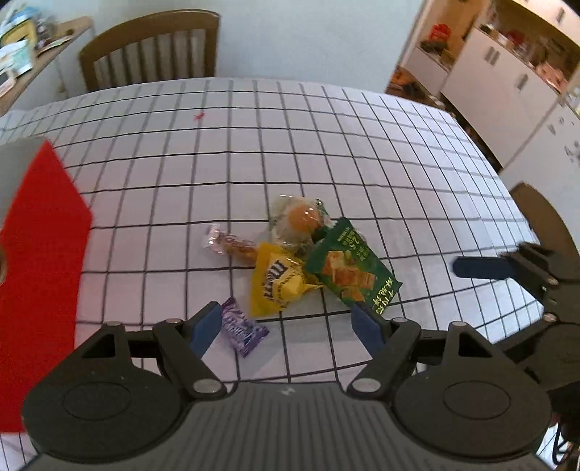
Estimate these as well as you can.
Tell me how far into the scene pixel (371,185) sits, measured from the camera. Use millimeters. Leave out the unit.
304

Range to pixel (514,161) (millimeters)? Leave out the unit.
1389

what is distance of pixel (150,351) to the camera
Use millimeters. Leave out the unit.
83

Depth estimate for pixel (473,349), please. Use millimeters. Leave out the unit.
71

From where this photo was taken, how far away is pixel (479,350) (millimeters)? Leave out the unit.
68

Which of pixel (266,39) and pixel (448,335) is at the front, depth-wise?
pixel (448,335)

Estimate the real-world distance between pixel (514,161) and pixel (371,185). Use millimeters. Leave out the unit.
1960

